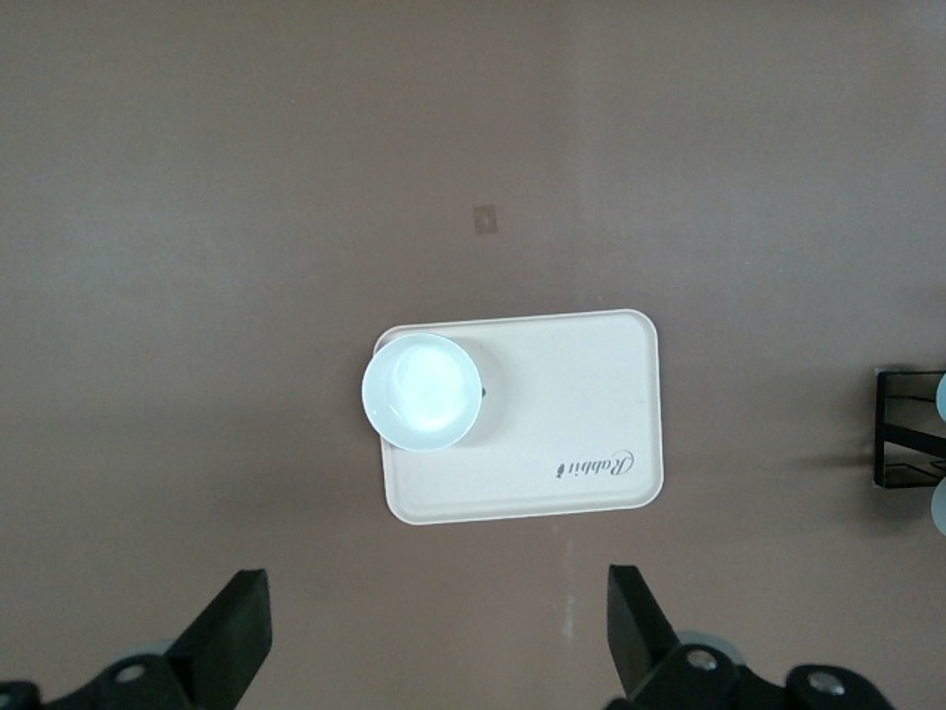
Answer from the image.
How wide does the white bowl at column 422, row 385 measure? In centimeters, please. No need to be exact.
12 cm.
